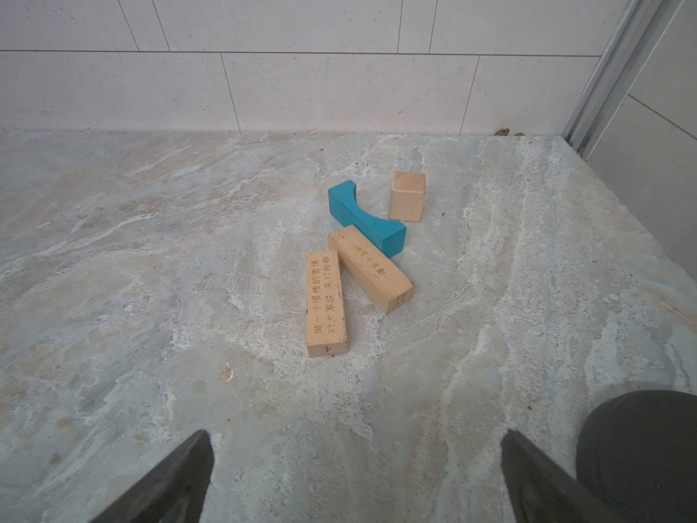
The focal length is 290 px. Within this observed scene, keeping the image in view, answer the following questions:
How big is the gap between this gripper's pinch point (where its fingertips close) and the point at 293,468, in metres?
0.074

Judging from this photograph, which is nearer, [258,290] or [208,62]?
[258,290]

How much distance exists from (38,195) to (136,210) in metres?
0.118

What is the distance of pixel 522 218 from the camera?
274mm

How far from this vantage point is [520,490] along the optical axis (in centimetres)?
7.7

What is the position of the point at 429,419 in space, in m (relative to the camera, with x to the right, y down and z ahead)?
(0.045, 0.082, 0.157)

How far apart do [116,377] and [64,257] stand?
0.139 m

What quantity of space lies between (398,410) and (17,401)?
222 millimetres

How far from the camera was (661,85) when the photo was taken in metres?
0.282

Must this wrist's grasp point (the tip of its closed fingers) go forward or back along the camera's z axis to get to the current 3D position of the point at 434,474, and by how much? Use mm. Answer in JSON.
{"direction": "forward", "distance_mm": 48}

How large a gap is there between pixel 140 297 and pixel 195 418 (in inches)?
4.19

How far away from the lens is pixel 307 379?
0.175 metres

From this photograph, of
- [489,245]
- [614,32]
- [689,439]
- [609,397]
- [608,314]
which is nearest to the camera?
[689,439]

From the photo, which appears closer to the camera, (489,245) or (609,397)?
(609,397)

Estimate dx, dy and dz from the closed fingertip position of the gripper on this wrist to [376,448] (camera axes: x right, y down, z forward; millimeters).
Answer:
(11, 36, 57)

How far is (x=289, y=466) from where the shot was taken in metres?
0.145

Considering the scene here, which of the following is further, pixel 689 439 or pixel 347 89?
pixel 347 89

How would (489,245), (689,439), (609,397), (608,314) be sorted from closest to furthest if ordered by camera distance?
1. (689,439)
2. (609,397)
3. (608,314)
4. (489,245)

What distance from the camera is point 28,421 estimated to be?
0.538 ft

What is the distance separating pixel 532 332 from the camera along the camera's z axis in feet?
0.627

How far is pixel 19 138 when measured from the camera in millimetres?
409

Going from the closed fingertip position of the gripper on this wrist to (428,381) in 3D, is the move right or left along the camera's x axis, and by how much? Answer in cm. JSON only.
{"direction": "right", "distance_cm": 4.5}

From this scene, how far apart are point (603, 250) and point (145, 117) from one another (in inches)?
21.08

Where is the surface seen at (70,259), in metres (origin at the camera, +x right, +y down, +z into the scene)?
(-0.231, -0.001, 0.250)

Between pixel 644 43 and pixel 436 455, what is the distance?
1.388 feet

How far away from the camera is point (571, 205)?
28.6 centimetres

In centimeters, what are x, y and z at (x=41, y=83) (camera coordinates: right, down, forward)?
(-37.1, -20.1, 37.7)
